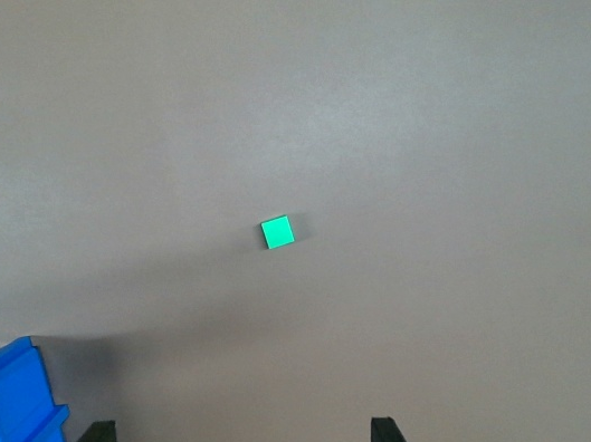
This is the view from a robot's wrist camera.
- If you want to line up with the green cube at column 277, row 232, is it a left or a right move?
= right
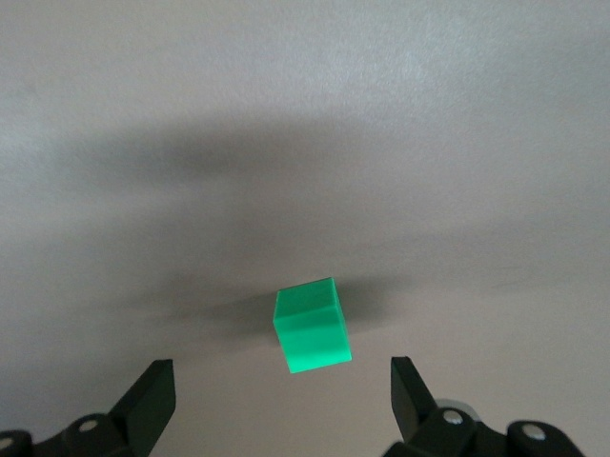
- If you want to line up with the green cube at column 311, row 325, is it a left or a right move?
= right
